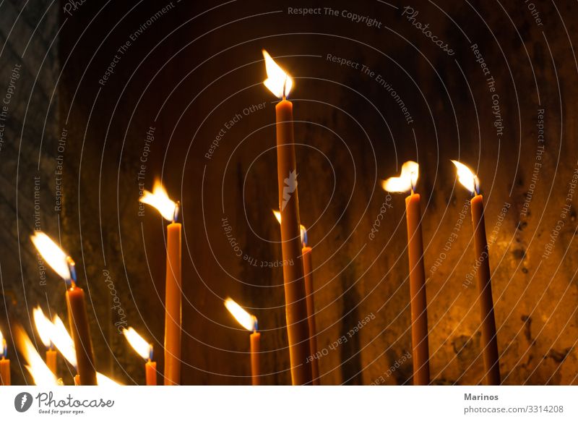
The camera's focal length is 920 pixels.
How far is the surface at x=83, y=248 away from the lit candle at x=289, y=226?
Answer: About 31.3 centimeters
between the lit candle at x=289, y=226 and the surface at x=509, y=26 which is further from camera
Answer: The surface at x=509, y=26
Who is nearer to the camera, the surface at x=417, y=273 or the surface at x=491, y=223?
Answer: The surface at x=417, y=273
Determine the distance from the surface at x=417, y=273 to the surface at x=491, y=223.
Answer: About 19.9 centimeters
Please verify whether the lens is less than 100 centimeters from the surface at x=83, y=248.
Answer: Yes
